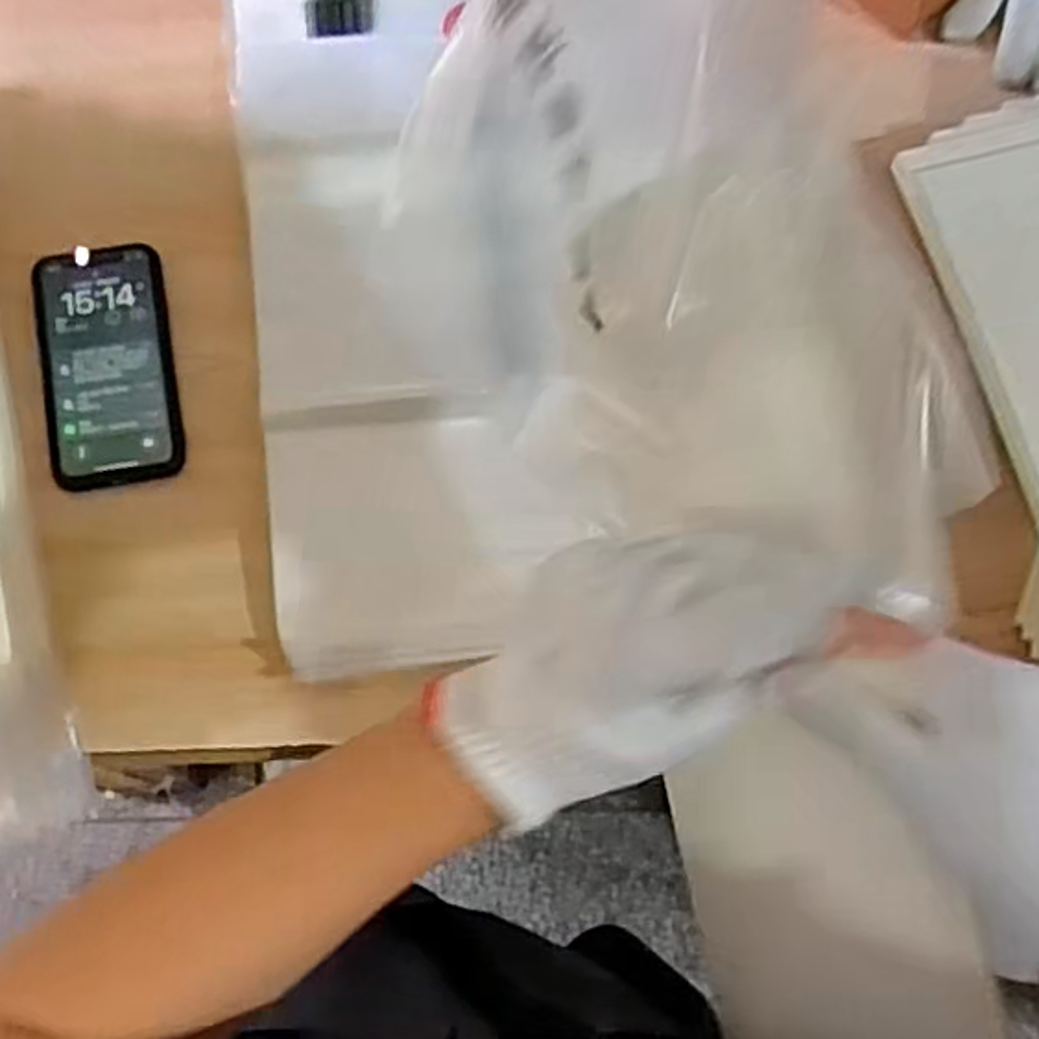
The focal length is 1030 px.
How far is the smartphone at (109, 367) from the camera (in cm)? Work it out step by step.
Edge pixels: (94, 248), (122, 487)
Actual span across the view ≈ 14.2 cm
Span in pixels = √((122 − 94)² + (487 − 248)²) = 241 px
Depth = focal length × actual span / span in pixels = 1030 × 14.2 / 241 = 60.7 cm
